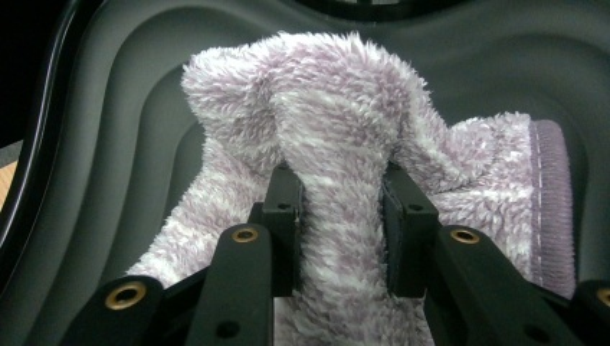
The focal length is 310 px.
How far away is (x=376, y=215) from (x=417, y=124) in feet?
0.116

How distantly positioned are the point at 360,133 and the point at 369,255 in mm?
34

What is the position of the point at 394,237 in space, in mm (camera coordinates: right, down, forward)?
(23, 17, 80)

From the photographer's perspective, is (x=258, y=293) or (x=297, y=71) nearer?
(x=258, y=293)

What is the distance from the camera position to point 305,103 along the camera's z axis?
0.090 meters

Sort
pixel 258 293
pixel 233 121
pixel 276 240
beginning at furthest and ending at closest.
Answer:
pixel 233 121 → pixel 276 240 → pixel 258 293

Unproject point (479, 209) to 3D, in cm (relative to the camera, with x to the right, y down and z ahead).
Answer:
(5.6, 1.2, 10.0)

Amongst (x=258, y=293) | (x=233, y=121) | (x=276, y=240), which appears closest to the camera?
(x=258, y=293)

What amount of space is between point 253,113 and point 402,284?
64 millimetres

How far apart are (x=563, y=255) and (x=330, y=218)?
0.073 m

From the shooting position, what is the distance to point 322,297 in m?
0.082

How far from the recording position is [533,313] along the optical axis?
0.049m

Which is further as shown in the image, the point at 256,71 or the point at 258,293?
the point at 256,71

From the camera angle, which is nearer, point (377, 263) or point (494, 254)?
point (494, 254)

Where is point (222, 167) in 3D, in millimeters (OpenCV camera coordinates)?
(-30, -2, 114)

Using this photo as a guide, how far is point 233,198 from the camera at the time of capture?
0.110 metres

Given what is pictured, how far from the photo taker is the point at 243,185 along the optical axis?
0.366ft

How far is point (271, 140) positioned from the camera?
10.3 cm

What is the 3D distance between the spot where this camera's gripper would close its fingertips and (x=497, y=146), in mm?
65

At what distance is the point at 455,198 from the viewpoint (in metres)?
0.104

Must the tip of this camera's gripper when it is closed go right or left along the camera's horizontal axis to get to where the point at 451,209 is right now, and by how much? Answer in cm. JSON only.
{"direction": "right", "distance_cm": 3.9}

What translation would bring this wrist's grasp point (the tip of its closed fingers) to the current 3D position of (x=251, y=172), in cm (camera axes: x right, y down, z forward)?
(-2.8, -0.7, 0.1)

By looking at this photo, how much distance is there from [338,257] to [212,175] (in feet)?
0.188

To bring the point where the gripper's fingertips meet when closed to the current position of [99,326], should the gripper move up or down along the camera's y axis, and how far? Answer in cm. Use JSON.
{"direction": "down", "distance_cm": 1.8}

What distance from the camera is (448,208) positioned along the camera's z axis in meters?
0.103

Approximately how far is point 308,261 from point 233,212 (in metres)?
0.036

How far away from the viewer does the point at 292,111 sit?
9.1cm
